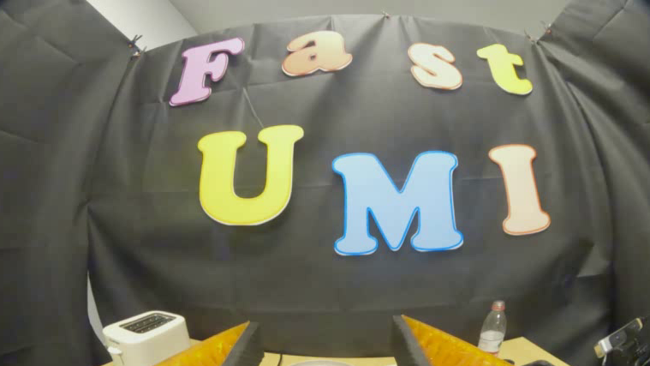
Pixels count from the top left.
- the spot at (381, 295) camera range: 27.1 inches
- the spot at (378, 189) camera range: 29.9 inches
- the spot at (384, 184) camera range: 29.9 inches
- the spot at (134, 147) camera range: 34.2 inches
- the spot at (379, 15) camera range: 39.2 inches
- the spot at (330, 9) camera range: 85.7 inches
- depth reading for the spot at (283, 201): 30.3 inches
